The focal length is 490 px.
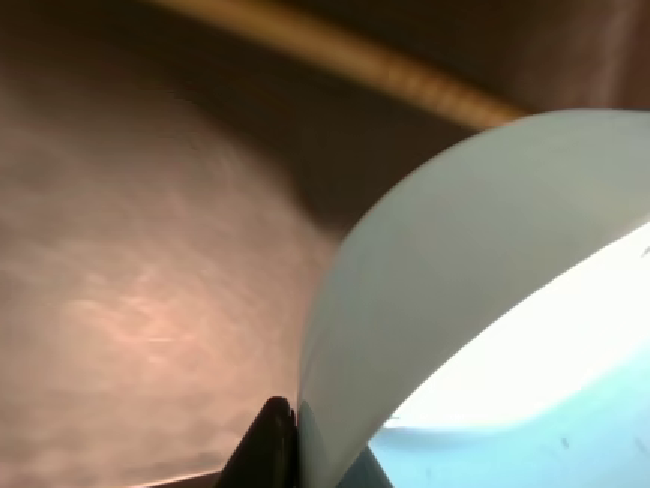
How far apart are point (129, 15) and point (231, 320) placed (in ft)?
0.32

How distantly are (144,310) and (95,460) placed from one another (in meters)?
0.06

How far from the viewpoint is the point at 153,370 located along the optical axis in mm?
162

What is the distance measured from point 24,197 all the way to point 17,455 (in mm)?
93

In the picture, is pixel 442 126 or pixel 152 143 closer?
pixel 152 143

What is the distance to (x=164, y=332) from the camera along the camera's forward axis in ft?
0.52

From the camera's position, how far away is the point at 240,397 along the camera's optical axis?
17.9 centimetres

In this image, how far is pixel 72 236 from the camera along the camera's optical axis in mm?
135

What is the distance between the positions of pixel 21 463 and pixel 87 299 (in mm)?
68

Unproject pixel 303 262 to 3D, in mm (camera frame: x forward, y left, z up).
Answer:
(165, 7, -6)

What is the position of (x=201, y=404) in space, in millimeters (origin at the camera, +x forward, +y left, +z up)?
(175, 45, -59)

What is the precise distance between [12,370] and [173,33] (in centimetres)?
11.2

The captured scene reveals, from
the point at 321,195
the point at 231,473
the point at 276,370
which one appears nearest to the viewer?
the point at 231,473

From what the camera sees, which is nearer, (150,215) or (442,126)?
(150,215)

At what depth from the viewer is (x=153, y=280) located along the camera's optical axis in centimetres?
14.9

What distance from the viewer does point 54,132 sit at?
4.83 inches

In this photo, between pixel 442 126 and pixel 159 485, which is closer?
pixel 442 126

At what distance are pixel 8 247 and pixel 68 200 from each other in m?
0.02

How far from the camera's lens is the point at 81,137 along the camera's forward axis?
0.12m

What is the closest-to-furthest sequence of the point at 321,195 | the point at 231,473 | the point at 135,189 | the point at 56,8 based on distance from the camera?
the point at 231,473 < the point at 56,8 < the point at 135,189 < the point at 321,195

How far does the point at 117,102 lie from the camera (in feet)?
0.41

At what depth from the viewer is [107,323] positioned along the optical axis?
0.15 metres

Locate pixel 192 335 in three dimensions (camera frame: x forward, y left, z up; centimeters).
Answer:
(16.2, 4.5, -3.1)
